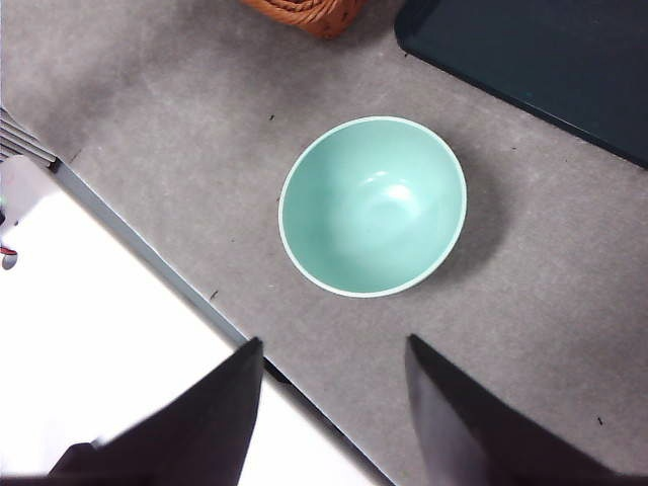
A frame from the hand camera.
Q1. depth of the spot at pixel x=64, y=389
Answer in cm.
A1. Roughly 38.1 cm.

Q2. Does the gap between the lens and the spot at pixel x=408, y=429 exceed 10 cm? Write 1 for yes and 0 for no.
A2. 1

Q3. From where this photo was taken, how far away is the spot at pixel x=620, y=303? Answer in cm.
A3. Roughly 27.6 cm.

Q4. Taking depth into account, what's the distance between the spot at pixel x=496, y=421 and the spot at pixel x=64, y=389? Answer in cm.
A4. Roughly 40.3 cm.

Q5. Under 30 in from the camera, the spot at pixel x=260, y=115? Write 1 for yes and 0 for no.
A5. 1

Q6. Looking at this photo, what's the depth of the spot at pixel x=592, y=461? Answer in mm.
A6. Roughly 69 mm.

